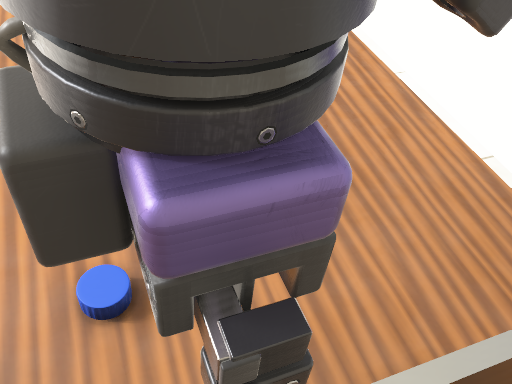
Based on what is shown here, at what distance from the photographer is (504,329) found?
1.445 feet

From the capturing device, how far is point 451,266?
0.486 metres

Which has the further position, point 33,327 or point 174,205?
point 33,327

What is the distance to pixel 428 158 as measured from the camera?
60.2cm

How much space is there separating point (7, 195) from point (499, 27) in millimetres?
493

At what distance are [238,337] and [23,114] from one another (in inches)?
2.36

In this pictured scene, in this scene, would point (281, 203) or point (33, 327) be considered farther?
point (33, 327)

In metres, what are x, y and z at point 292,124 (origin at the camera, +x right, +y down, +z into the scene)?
(0.006, -0.012, 0.086)

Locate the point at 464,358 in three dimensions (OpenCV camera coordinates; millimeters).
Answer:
(123, 99, 286)

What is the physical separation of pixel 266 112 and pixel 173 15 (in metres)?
0.024

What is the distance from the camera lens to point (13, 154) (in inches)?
3.42

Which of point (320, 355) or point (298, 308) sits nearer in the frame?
point (298, 308)

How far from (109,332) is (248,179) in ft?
1.199

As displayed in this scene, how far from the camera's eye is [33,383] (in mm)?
370

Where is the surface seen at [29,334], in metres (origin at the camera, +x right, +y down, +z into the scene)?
(-0.186, 0.117, 0.397)

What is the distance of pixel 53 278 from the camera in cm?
43.5

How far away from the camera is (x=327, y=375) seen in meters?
0.395

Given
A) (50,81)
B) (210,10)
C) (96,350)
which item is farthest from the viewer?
(96,350)

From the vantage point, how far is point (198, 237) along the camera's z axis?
0.081 metres

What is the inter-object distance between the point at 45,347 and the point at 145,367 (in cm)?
8.3

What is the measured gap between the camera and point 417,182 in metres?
0.569

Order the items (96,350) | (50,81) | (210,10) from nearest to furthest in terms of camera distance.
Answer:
(210,10)
(50,81)
(96,350)

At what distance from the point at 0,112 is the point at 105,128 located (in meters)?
0.029
